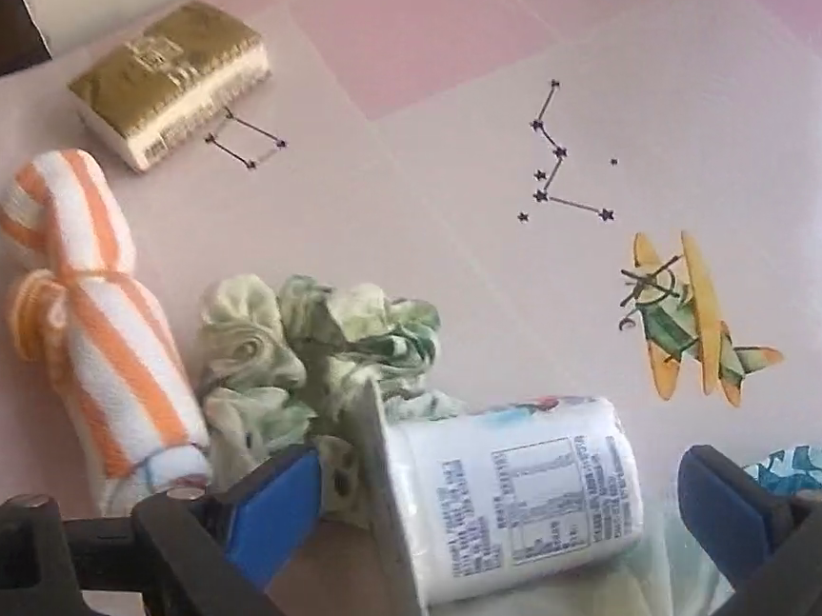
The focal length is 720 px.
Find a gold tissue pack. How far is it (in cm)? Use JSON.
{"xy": [173, 82], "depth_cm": 25.8}
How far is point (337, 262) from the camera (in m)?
0.255
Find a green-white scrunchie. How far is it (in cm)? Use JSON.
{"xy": [307, 348], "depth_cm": 20.1}
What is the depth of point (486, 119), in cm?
29.0
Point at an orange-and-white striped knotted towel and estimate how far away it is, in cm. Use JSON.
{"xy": [92, 320], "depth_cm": 17.6}
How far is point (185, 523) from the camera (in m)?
0.085
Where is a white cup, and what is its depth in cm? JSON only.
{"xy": [516, 496], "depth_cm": 15.9}
